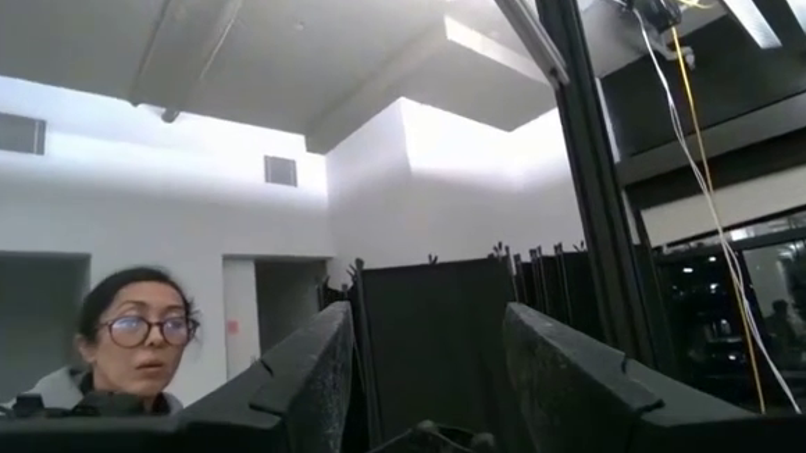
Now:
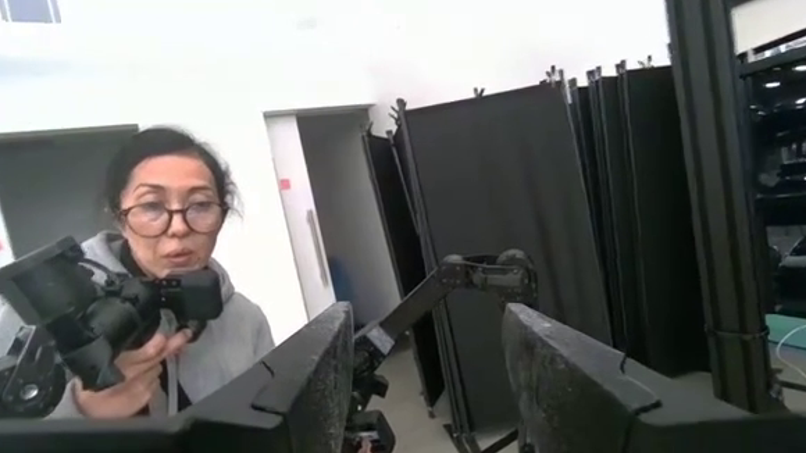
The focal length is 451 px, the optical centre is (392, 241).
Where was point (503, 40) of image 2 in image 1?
[456, 213]
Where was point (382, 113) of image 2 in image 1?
[340, 267]
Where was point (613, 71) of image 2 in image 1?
[552, 251]
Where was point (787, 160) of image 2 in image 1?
[711, 339]
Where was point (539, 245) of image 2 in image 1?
[488, 412]
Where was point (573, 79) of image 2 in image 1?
[517, 255]
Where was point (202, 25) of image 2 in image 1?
[179, 171]
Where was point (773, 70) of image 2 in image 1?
[687, 260]
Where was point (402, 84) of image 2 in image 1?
[361, 241]
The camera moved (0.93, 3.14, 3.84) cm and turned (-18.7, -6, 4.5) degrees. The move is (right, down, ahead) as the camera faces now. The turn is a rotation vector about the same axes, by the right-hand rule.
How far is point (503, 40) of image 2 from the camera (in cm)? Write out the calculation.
In image 1: (456, 213)
Lens distortion: small
With the camera's turn undone = (456, 213) rotated by (18.7, 6, -4.5) degrees = (504, 46)
Shift in y = 46 - 40 = 6 px, too small to triangulate
Depth ≈ 276.3 cm
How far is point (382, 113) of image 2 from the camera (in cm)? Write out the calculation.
In image 1: (340, 267)
Lens distortion: small
With the camera's turn undone = (340, 267) rotated by (18.7, 6, -4.5) degrees = (383, 119)
Shift in y = 119 - 113 = 6 px, too small to triangulate
Depth ≈ 350.0 cm
